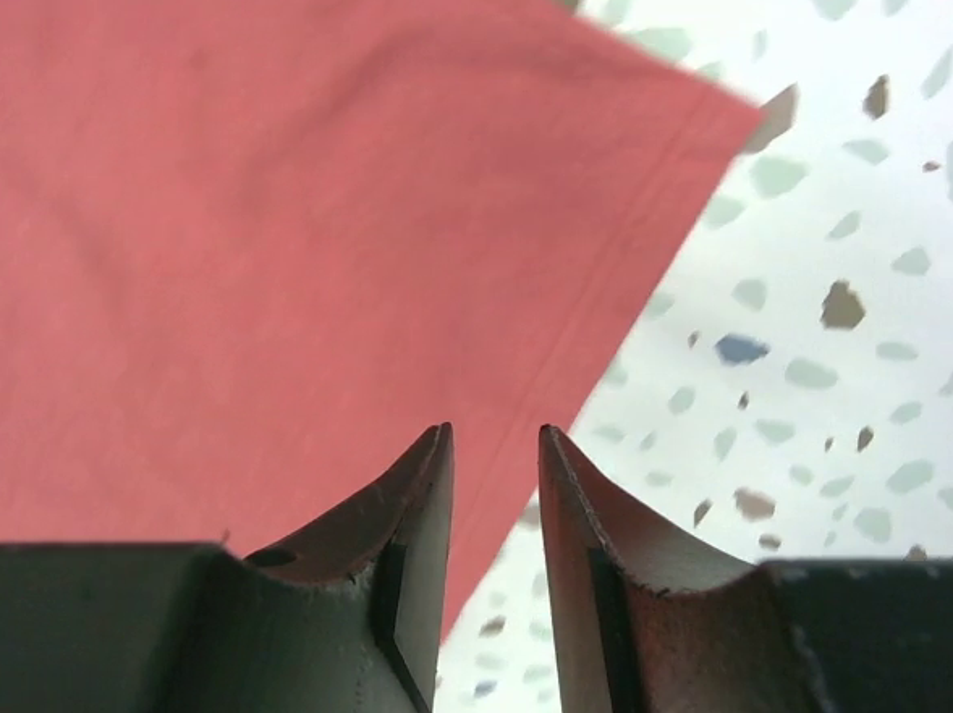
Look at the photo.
Q1. How far from the camera would you say the red cloth at column 301, row 215 is?
A. 100 centimetres B. 215 centimetres C. 21 centimetres D. 46 centimetres
A1. C

Q2. Is the red cloth at column 301, row 215 on the gripper's right or left side?
A. right B. left
A2. B

